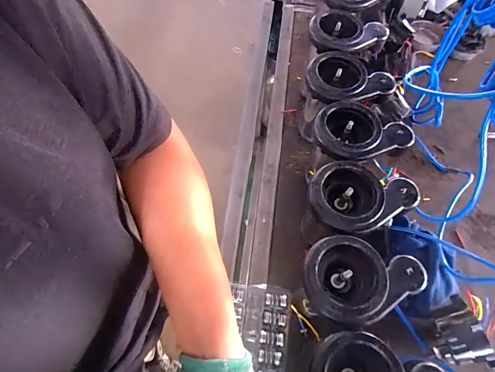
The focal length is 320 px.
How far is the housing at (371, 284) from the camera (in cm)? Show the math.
Opposite edges: (304, 280), (427, 280)
Actual size ≈ 18.0 cm
Size in the image = 427 − 304 = 123 px
Distance from the camera = focal length × actual size ÷ size in the image = 320 × 18.0 ÷ 123 = 46.8 cm
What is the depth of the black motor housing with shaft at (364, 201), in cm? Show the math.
Opposite edges: (314, 174), (417, 205)
Actual size ≈ 17.4 cm
Size in the image = √((417 − 314)² + (205 − 174)²) = 108 px
Distance from the camera = focal length × actual size ÷ size in the image = 320 × 17.4 ÷ 108 = 51.6 cm
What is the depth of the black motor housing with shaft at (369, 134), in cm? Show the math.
Opposite edges: (313, 127), (414, 136)
Actual size ≈ 18.7 cm
Size in the image = √((414 − 313)² + (136 − 127)²) = 101 px
Distance from the camera = focal length × actual size ÷ size in the image = 320 × 18.7 ÷ 101 = 59.2 cm
